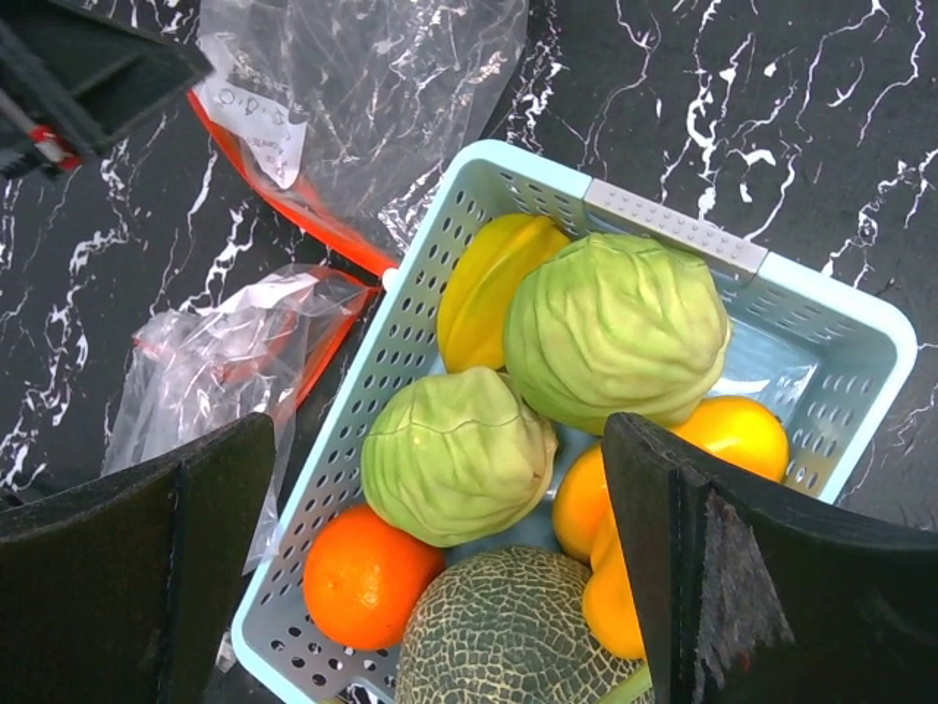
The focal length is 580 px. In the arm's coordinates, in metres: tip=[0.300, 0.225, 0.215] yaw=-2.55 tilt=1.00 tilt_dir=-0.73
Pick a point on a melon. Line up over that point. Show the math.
Melon: at (496, 634)
Going straight down, the gripper lands at: (536, 412)
Error right in the picture ~ -0.012 m
Error up in the picture ~ -0.092 m
Picture right, in the arm's axes = (cos(yaw), sin(yaw)) = (cos(-2.55), sin(-2.55)) = (-0.830, -0.558)
Picture up, in the arm's axes = (-sin(yaw), cos(yaw)) = (0.558, -0.830)
Move = error right * picture right + error up * picture up = -0.012 * (-0.830, -0.558) + (-0.092) * (0.558, -0.830) = (-0.041, 0.083) m
New position = tip + move = (0.300, 0.225) + (-0.041, 0.083) = (0.259, 0.308) m
Distance to move = sqrt((-0.041)**2 + 0.083**2) = 0.093 m
Lined up already (within 0.02 m)? 0.093 >= 0.02, so no
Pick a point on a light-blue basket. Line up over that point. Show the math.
Light-blue basket: at (825, 352)
Going straight down, the gripper lands at: (536, 412)
Error right in the picture ~ 0.133 m
Error up in the picture ~ 0.029 m
Picture right, in the arm's axes = (cos(yaw), sin(yaw)) = (cos(-2.55), sin(-2.55)) = (-0.830, -0.558)
Picture up, in the arm's axes = (-sin(yaw), cos(yaw)) = (0.558, -0.830)
Move = error right * picture right + error up * picture up = 0.133 * (-0.830, -0.558) + 0.029 * (0.558, -0.830) = (-0.094, -0.098) m
New position = tip + move = (0.300, 0.225) + (-0.094, -0.098) = (0.206, 0.127) m
Distance to move = sqrt((-0.094)**2 + (-0.098)**2) = 0.136 m
Lined up already (within 0.02 m)? 0.136 >= 0.02, so no
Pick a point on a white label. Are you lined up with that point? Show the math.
White label: at (245, 113)
Going straight down, the gripper lands at: (536, 412)
Error right in the picture ~ -0.191 m
Error up in the picture ~ 0.185 m
Picture right, in the arm's axes = (cos(yaw), sin(yaw)) = (cos(-2.55), sin(-2.55)) = (-0.830, -0.558)
Picture up, in the arm's axes = (-sin(yaw), cos(yaw)) = (0.558, -0.830)
Move = error right * picture right + error up * picture up = -0.191 * (-0.830, -0.558) + 0.185 * (0.558, -0.830) = (0.262, -0.047) m
New position = tip + move = (0.300, 0.225) + (0.262, -0.047) = (0.562, 0.178) m
Distance to move = sqrt(0.262**2 + (-0.047)**2) = 0.266 m
Lined up (within 0.02 m)? 0.266 >= 0.02, so no
